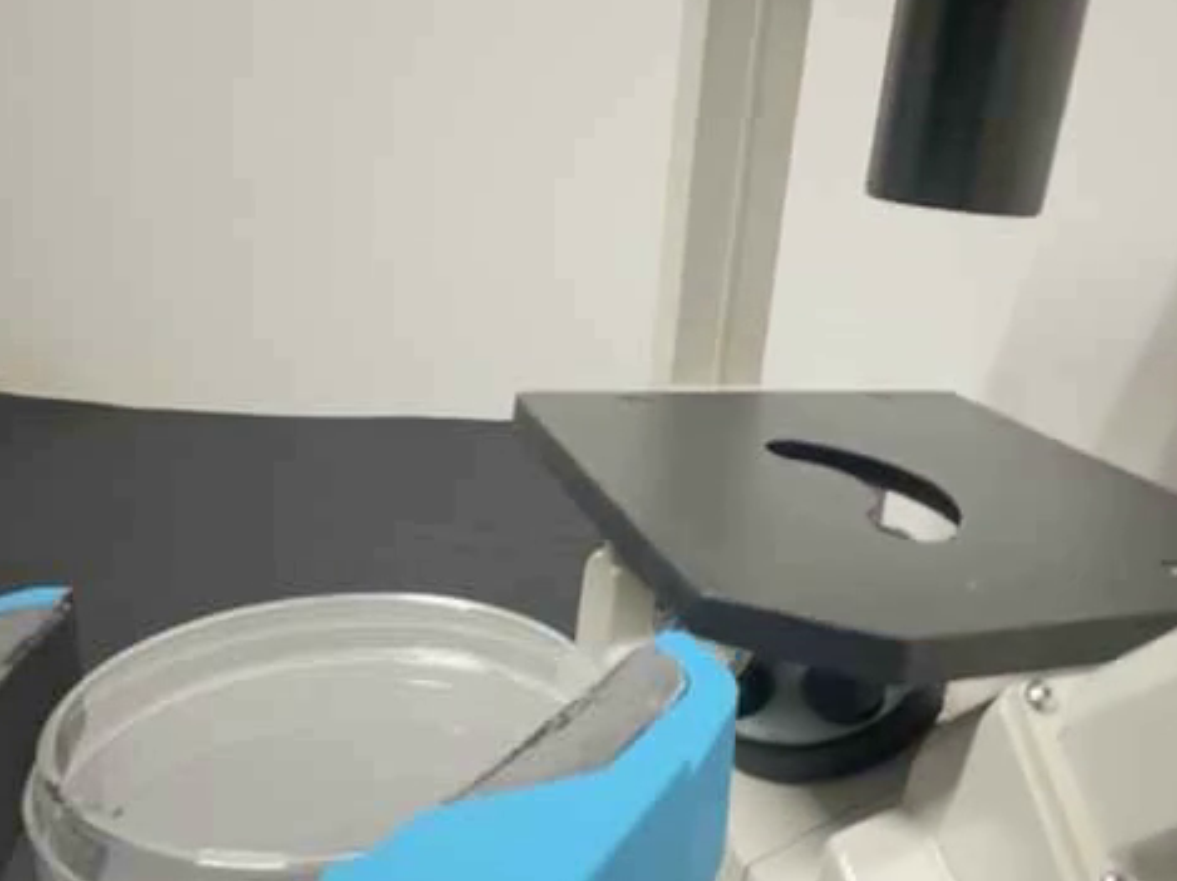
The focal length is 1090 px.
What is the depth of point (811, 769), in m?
0.34
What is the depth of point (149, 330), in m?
1.10
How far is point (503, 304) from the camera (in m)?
1.14
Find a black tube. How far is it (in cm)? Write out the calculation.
Pixel: (982, 76)
Edge pixels: (887, 63), (1068, 92)
Size in the image = sqrt((1068 - 887)^2 + (92 - 63)^2) = 183 px
True size: about 4.8 cm
Distance from the camera = focal length * true size / size in the image = 1090 * 4.8 / 183 = 28.6 cm
